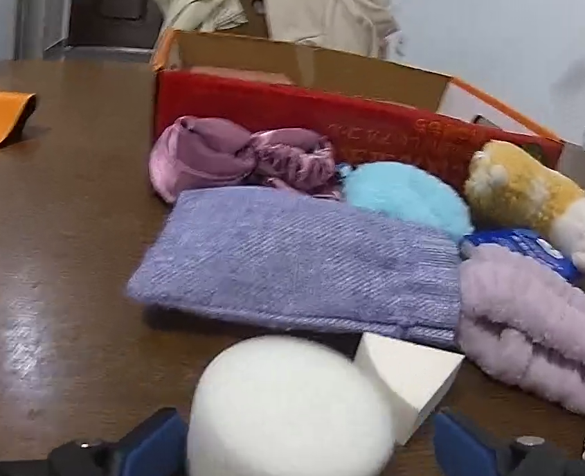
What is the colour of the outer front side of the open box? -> The outer front side of the box is red.
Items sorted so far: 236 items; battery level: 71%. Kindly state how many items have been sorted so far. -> 236 items
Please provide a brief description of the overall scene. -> Several soft items lie on a dark brown table in front of an open box. A rounded white object and a white wedge-shaped piece are nearest the camera, with a folded bluish cloth behind them. Fuzzy and gathered fabric items are placed around the cloth.
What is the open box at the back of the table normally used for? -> Holding or storing items
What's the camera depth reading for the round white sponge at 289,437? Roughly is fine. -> 13 centimeters
